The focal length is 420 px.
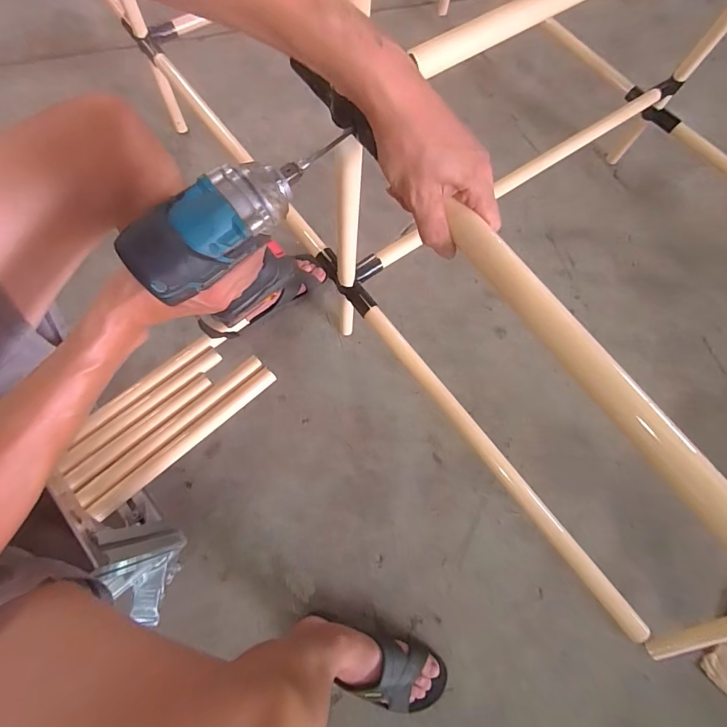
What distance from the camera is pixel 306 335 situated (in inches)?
34.47

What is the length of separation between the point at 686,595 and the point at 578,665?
0.245 m

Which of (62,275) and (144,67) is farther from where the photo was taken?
(144,67)

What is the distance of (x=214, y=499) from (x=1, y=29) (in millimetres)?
1376

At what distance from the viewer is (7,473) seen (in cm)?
31.1

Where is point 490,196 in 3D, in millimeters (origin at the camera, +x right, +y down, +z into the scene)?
(93, -123, 303)

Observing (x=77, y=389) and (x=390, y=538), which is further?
(x=390, y=538)

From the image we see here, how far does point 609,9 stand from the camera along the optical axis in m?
1.230

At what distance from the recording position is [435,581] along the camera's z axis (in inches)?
29.87

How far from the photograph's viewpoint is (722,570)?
2.576ft

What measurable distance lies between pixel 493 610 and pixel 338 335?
575 millimetres

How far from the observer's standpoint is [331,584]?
0.754 m

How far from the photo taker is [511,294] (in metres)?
0.314

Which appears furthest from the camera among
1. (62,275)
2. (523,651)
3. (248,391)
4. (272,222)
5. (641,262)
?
(641,262)

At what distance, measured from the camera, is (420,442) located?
83.2 cm

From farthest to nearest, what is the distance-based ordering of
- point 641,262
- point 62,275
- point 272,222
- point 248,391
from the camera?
point 641,262 > point 248,391 > point 62,275 > point 272,222

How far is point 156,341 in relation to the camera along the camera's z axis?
86.0cm

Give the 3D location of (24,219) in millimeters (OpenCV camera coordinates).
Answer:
(-317, -135, 379)

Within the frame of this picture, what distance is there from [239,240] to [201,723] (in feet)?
1.025

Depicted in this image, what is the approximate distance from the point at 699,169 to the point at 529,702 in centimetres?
121.9

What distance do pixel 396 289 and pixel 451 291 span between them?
122 mm

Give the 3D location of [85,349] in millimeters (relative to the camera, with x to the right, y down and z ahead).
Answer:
(-221, -12, 329)

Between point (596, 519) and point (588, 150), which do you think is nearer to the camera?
point (596, 519)
